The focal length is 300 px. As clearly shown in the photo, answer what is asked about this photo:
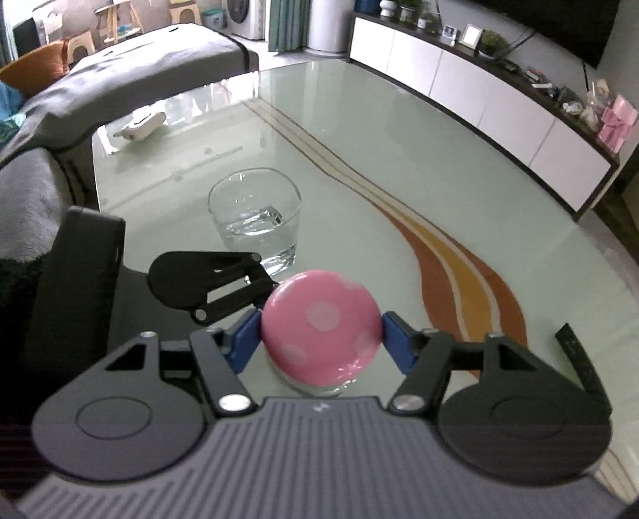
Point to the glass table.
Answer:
(399,160)

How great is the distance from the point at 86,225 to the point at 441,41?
2.76 m

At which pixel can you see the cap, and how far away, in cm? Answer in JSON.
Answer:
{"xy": [320, 319], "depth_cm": 13.6}

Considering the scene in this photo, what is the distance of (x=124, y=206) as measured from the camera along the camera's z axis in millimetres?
455

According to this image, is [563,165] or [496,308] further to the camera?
[563,165]

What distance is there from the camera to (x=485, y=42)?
1.88m

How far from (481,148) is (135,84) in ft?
4.19

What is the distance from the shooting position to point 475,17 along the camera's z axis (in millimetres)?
1874

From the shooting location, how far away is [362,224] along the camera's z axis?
1.513 ft

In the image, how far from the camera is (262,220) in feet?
1.31

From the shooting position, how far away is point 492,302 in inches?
15.48

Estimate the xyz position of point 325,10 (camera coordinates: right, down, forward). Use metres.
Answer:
(0.074, -2.654, 2.518)

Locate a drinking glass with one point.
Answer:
(256, 216)

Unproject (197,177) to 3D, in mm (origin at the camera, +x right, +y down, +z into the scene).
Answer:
(-223, -130, 503)

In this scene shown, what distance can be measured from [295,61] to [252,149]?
9.430ft

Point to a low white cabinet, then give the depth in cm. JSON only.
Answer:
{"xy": [499, 108], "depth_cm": 180.2}

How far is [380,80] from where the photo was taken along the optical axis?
85.4 cm

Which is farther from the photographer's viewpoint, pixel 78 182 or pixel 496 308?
pixel 78 182

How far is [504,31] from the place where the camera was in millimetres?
1751

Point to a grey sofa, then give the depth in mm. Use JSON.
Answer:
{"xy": [120, 80], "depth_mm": 873}

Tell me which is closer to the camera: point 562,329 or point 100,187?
point 562,329

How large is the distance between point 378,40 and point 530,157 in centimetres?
179.1
